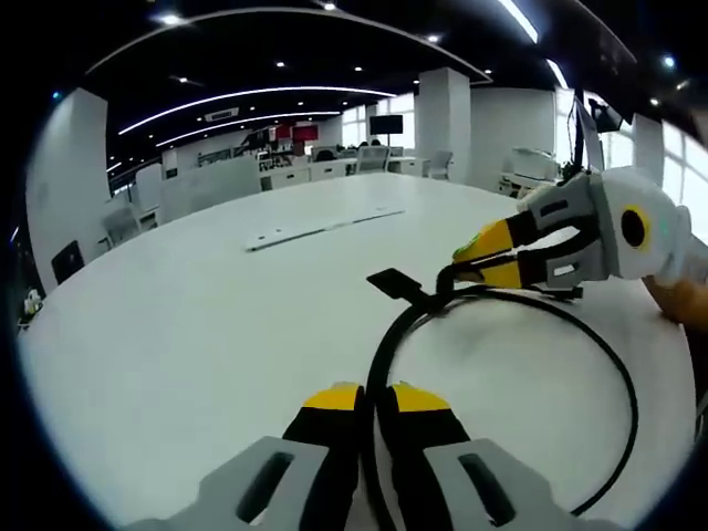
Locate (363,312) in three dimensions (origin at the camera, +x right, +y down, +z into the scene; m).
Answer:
(-0.006, 0.031, 0.186)

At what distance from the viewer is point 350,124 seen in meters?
5.716

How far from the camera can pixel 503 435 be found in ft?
0.287

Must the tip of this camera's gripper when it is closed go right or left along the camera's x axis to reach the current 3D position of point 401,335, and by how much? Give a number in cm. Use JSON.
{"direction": "right", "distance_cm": 2.4}

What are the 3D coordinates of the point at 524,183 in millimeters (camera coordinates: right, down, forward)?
(1339, -787, 1602)

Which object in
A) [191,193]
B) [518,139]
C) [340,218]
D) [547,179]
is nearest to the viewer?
[340,218]

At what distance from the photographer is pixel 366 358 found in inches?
5.71

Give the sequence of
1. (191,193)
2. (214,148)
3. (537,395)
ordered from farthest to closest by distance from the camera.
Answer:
(214,148)
(191,193)
(537,395)

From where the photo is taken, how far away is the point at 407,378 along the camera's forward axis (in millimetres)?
130

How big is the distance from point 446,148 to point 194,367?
13.856 ft

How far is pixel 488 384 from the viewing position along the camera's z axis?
119 mm

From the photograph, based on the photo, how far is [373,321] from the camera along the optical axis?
0.177 metres

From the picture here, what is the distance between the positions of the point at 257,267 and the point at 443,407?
10.13 inches

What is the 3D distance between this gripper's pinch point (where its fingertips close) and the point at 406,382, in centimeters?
2.8

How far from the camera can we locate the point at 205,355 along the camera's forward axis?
0.456 ft

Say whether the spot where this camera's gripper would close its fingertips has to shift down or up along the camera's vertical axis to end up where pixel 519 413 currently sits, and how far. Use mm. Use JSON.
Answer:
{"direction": "down", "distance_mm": 30}

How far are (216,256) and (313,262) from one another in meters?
0.172

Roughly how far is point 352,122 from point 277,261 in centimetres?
691.8

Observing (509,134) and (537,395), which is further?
(509,134)

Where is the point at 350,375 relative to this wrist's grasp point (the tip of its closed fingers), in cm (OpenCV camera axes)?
(-1.0, 1.2, 0.9)

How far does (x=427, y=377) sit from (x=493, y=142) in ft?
16.605

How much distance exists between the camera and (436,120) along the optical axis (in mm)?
3371

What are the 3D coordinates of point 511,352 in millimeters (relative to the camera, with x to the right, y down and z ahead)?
(100, 56, 138)

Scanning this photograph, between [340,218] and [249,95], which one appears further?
[249,95]

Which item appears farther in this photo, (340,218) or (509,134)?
(509,134)

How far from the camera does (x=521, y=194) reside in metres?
1.638

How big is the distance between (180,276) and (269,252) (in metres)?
0.142
